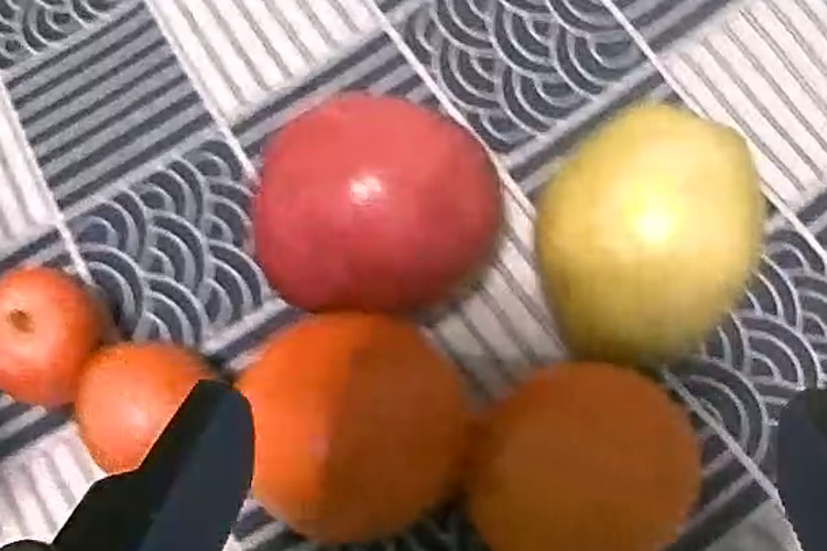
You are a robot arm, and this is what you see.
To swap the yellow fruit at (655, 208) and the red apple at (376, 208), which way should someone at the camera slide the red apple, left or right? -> right
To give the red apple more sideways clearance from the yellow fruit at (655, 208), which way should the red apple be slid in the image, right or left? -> left
